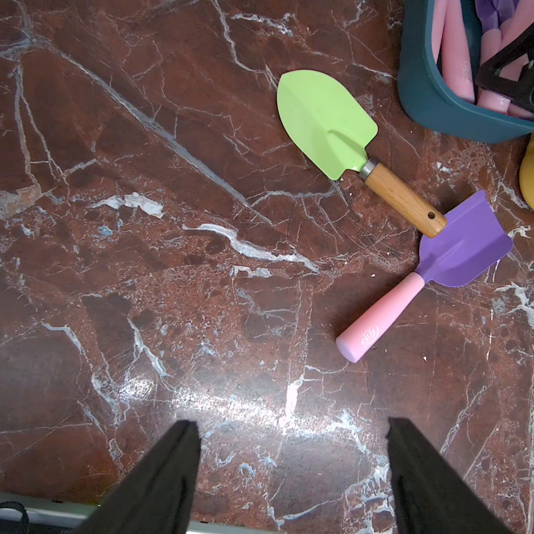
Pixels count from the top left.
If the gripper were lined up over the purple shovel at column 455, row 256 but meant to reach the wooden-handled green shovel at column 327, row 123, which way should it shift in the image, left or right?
left

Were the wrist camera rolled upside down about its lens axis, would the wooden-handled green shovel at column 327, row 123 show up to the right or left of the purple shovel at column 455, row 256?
right

